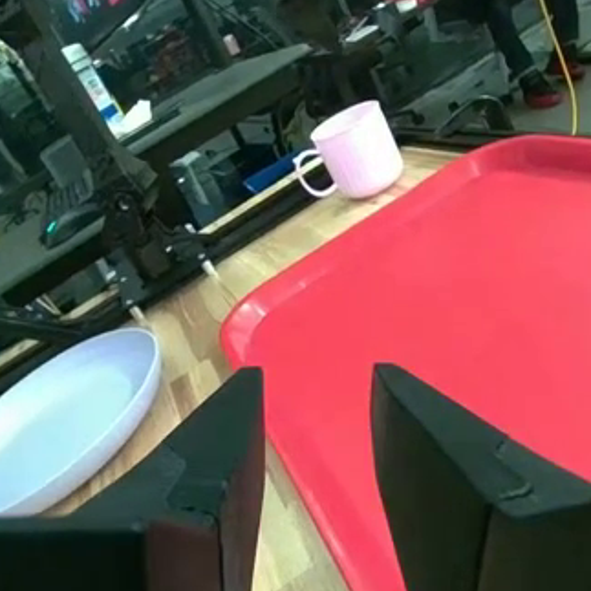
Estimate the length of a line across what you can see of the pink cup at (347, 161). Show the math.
Real size ≈ 10.7 cm
Edges: (328, 119), (364, 197)
Apparent size = √((364 − 328)² + (197 − 119)²) = 86 px
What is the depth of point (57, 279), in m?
1.070
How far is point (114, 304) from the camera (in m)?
0.811
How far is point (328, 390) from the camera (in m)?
0.426
